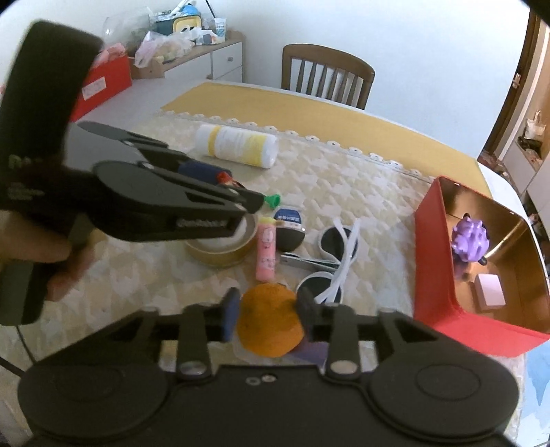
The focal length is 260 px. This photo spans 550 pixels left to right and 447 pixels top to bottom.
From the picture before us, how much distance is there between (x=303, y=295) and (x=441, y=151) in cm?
48.2

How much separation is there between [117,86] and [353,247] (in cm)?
72.2

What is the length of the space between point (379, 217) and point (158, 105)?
48.5 centimetres

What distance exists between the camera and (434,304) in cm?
17.9

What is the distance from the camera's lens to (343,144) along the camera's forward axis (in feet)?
1.247

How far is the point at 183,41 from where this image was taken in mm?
662

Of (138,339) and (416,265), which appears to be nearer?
(138,339)

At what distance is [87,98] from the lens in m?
0.455

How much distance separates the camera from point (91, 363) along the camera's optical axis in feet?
0.158

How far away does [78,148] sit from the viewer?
8.9 centimetres

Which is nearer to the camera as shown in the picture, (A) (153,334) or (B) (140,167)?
(A) (153,334)

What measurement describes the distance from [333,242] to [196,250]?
5.25 inches

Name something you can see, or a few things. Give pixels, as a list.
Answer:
- small pale block [490,294]
- round orange fruit [270,325]

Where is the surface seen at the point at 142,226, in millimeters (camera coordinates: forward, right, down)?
(95, -52, -4)

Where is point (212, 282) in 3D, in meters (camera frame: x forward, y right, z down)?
(0.226, -0.052, 0.043)

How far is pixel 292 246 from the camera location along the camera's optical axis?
24.6 centimetres

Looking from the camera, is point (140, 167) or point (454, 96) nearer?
point (140, 167)

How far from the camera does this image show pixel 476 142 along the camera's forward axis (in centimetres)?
90.7
